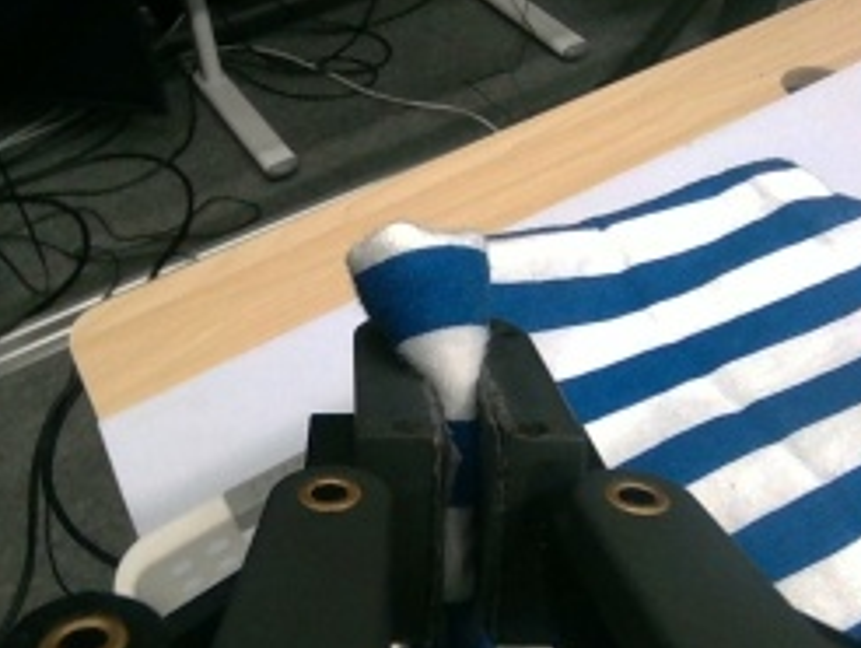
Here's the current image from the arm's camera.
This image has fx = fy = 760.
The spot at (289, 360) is 0 centimeters above the table.
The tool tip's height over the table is 23 centimeters.
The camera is 32 centimeters above the table.
